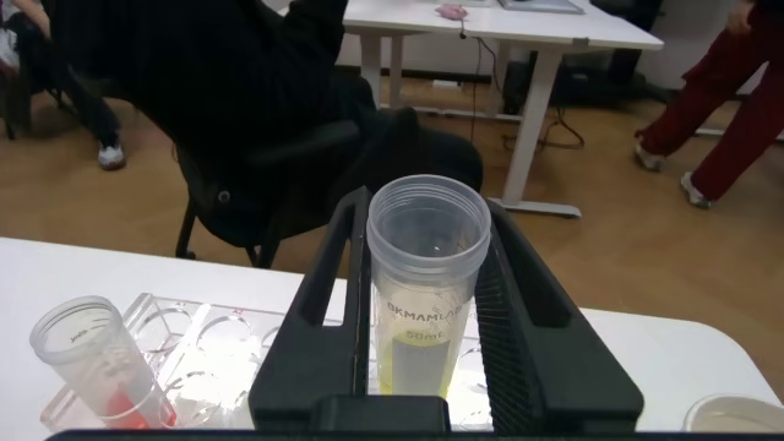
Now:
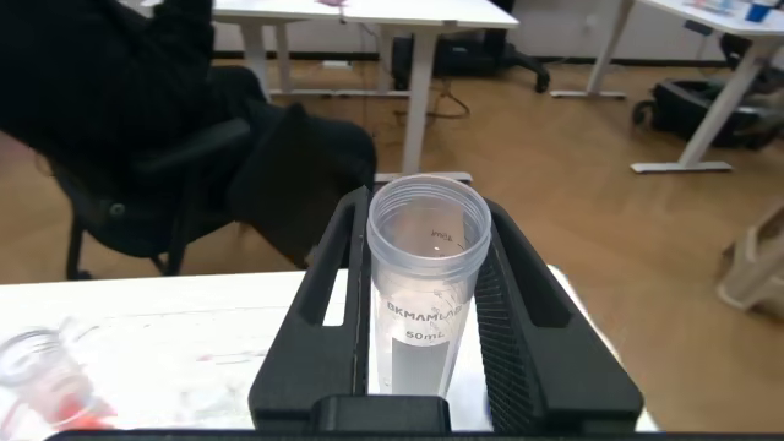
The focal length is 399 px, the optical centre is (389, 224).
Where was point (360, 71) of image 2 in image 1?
[471, 93]
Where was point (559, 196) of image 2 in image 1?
[687, 247]
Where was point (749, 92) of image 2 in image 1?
out of view
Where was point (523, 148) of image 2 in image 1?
[646, 188]
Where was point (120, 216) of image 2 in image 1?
[226, 203]
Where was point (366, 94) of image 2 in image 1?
[474, 116]
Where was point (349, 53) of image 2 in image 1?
[461, 74]
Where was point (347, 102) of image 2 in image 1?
[453, 121]
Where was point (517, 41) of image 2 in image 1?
[649, 71]
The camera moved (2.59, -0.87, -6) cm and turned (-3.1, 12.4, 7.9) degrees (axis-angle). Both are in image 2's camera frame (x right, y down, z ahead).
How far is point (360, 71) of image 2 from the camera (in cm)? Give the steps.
In image 1: (471, 93)
Lens distortion: small
With the camera's turn undone = (471, 93) rotated by (3.1, -12.4, -7.9) degrees = (364, 67)
Shift in x = 364 - 360 = 4 px, too small to triangulate
Depth by eye ≈ 283.7 cm
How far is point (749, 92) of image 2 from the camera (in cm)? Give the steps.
In image 1: out of view, so can't triangulate
Depth by eye ≈ 228.0 cm
